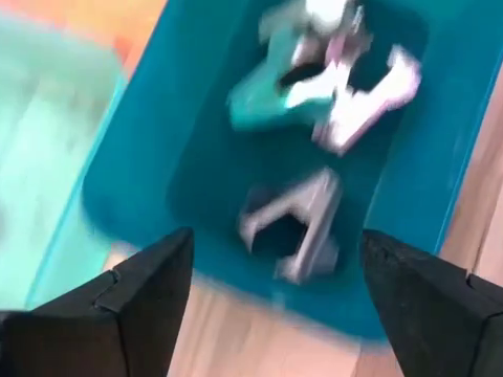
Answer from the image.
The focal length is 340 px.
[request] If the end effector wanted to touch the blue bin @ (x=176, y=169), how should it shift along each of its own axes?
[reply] left 4.9 centimetres, then up 0.3 centimetres, then forward 8.4 centimetres
